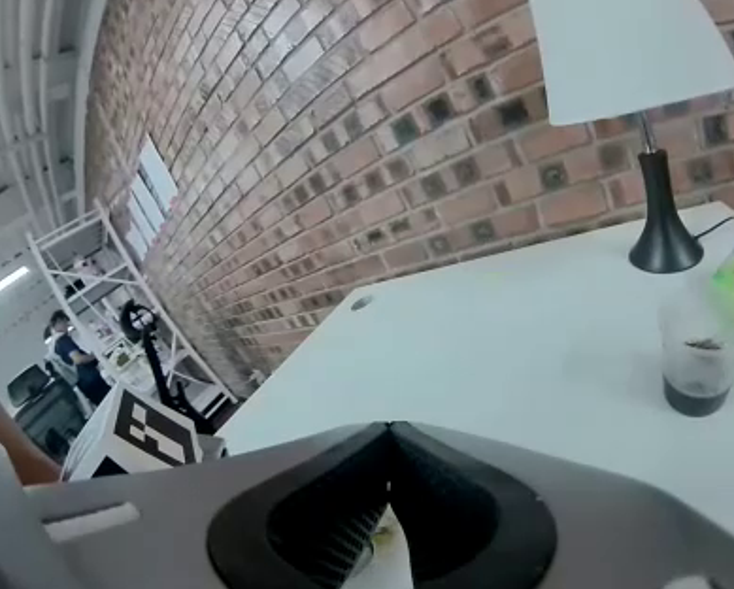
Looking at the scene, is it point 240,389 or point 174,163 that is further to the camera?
point 240,389

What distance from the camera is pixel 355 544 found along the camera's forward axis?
8.3 centimetres

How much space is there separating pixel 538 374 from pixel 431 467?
0.22 meters

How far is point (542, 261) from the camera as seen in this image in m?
0.40

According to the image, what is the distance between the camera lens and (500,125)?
1.301 ft

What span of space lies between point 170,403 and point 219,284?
1.852 ft

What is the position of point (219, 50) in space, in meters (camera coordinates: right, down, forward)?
(-0.401, -0.636, 0.564)

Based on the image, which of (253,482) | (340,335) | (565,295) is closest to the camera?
(253,482)

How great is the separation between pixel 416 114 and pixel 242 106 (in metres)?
0.48

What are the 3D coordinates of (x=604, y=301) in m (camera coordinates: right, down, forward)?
(0.271, 0.010, 0.263)

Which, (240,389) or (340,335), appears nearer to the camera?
(340,335)

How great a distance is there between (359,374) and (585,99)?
1.390ft

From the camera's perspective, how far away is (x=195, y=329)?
1873 millimetres

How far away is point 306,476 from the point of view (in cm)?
6.9

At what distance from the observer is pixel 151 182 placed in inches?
43.71

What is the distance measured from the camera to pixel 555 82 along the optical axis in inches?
8.18

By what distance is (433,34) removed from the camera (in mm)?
361
